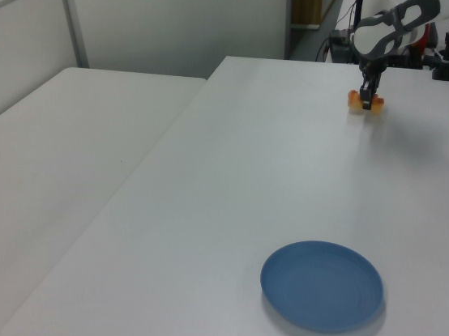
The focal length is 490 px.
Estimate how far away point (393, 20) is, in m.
1.113
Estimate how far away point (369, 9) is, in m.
1.264
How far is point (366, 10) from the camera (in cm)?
127.3
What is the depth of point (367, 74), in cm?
139.0
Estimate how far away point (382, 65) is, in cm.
136.6
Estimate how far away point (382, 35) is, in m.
1.153
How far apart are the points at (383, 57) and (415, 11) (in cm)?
30.2
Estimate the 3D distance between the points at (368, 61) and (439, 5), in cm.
34.4
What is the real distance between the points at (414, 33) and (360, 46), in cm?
13.3
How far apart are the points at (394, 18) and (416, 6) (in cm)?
6.3
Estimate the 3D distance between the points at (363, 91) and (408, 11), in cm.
34.8
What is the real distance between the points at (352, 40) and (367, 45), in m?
0.230
